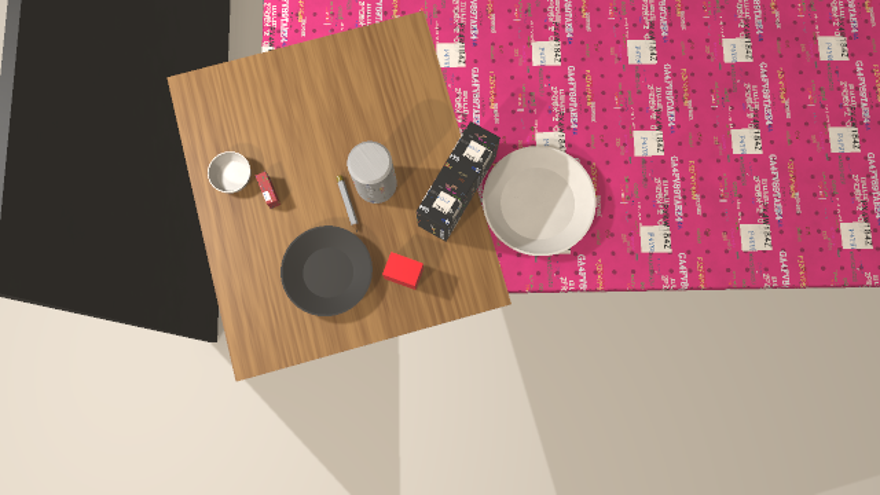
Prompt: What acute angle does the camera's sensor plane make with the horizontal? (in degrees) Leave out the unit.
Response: 11

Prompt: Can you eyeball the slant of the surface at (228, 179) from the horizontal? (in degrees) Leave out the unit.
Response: 0

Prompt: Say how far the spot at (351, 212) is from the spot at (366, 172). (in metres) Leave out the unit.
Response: 0.122

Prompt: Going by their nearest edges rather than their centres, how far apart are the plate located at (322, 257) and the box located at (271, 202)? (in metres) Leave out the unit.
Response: 0.065

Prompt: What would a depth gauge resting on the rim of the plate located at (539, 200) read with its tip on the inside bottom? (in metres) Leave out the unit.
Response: 0.019

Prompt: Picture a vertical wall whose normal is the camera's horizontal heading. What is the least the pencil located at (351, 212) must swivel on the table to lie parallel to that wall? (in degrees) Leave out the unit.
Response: 71

